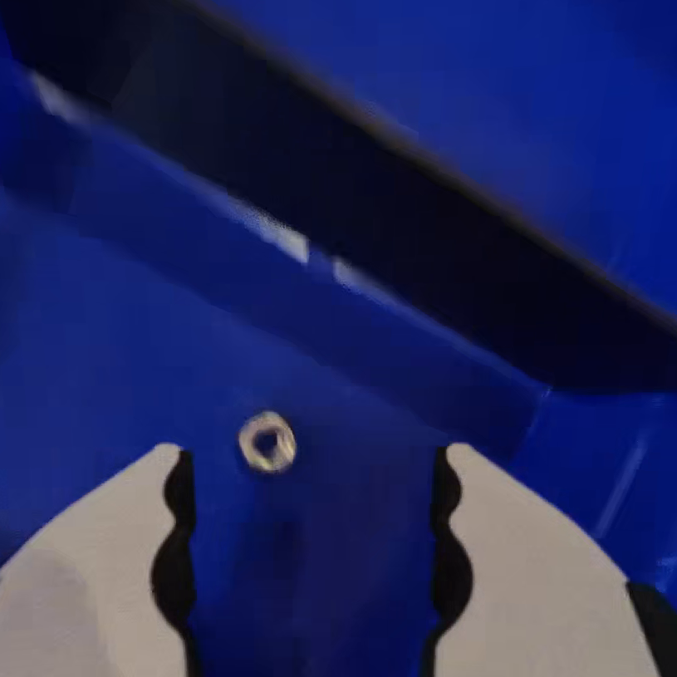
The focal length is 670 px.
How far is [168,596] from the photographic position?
89mm

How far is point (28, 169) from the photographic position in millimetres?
198

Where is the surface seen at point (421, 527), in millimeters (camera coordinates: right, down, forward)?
(28, 66, 220)

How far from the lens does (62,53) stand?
0.581ft

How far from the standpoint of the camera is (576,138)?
249 mm

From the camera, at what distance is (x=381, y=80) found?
23.2 cm

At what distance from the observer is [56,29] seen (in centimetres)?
16.8

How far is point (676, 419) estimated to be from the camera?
182 mm

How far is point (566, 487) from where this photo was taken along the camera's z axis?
8.04 inches

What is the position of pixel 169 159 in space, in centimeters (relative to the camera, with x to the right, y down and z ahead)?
(-4.8, -4.7, 20.6)

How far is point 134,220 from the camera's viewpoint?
0.673 ft
